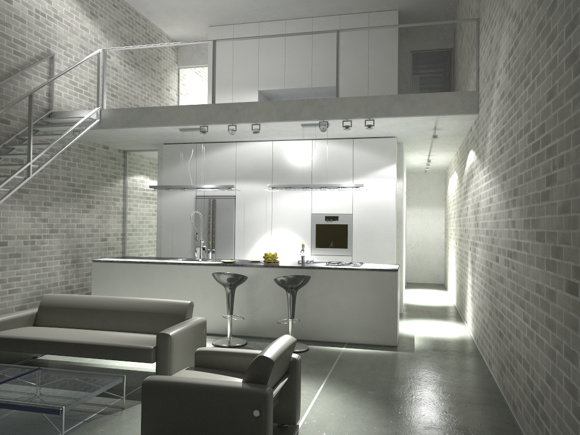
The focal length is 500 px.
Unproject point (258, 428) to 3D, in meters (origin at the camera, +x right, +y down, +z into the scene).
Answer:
(-0.19, 1.25, 2.97)

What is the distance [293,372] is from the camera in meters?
3.74

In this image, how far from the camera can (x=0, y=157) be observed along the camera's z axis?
6970mm

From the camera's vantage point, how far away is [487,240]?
5.68 metres

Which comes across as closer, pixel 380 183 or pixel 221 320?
pixel 221 320

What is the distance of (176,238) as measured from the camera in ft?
30.0

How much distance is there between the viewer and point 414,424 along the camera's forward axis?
12.7 ft

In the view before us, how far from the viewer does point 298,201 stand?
8612mm

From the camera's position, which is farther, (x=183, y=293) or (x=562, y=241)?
(x=183, y=293)

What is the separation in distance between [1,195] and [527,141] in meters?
6.78

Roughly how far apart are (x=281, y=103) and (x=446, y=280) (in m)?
7.63

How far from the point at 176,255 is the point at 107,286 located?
1940 millimetres

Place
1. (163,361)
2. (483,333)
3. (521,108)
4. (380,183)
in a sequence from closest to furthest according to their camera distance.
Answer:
(521,108)
(163,361)
(483,333)
(380,183)

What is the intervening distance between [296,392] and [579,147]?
8.15 feet

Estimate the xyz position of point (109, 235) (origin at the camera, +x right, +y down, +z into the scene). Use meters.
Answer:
(-3.48, 0.34, 9.67)

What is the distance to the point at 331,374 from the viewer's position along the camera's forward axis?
5.13 metres

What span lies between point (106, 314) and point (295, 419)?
2.63 meters

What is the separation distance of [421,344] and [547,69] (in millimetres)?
4206

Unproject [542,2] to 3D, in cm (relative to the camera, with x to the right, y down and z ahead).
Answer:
(166, -141, 330)

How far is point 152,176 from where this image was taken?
1000 cm

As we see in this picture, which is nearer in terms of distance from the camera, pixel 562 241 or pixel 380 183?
pixel 562 241

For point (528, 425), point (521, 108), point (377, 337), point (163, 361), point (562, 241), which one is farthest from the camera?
point (377, 337)

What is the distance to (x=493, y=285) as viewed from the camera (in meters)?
5.26
